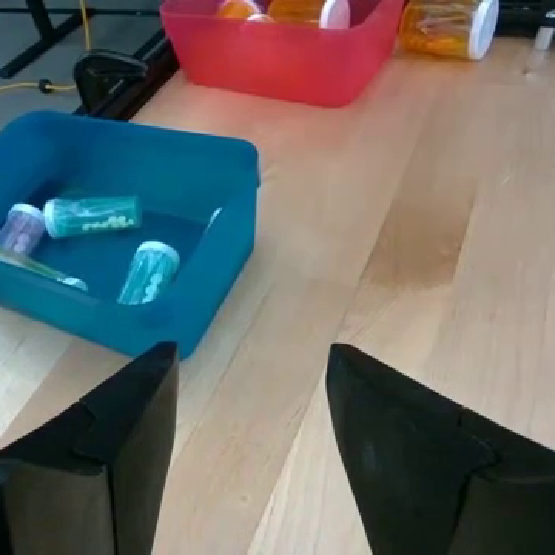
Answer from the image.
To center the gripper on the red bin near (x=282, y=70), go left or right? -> Right.
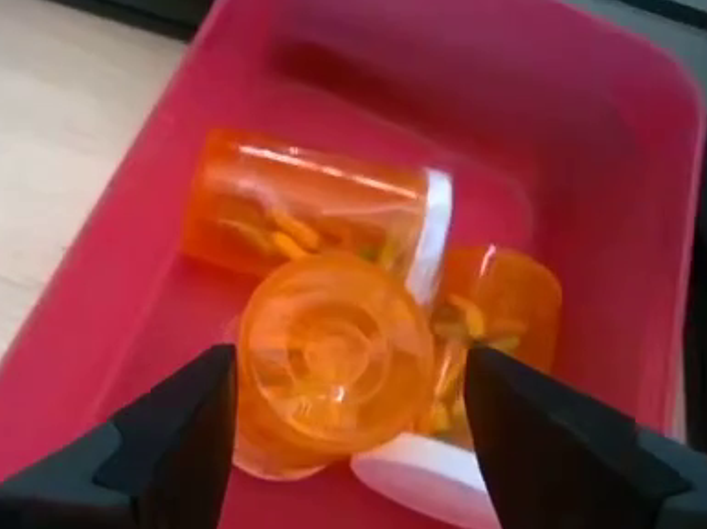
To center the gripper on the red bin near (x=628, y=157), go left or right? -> Right.
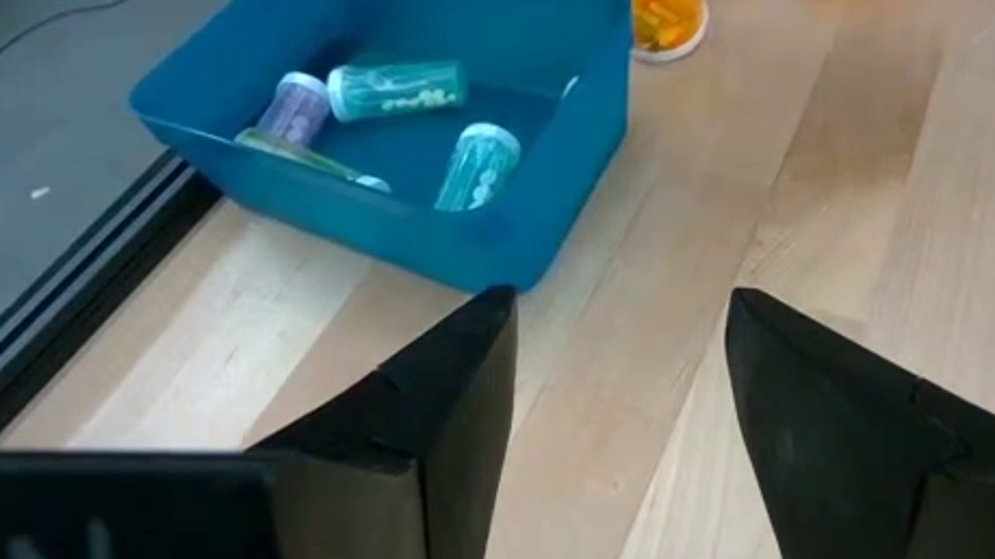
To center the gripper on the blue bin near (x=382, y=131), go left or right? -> Left.
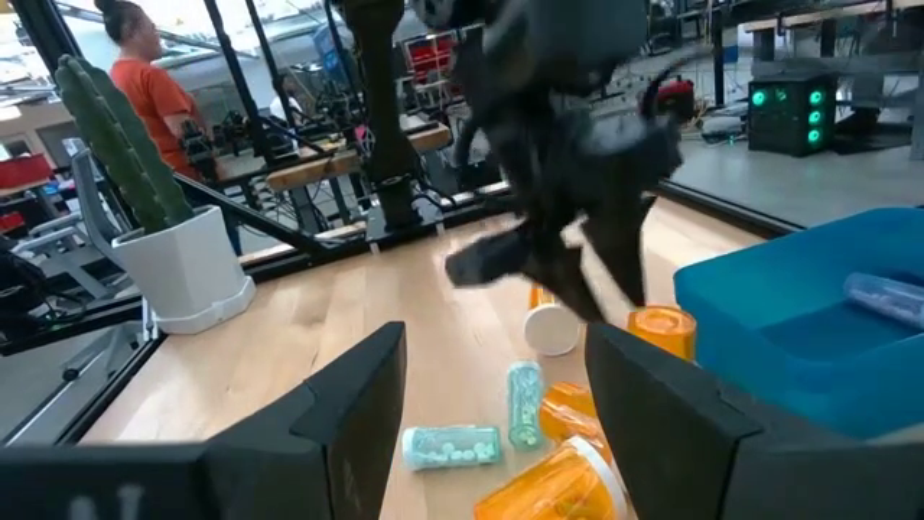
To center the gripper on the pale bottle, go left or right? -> Right.
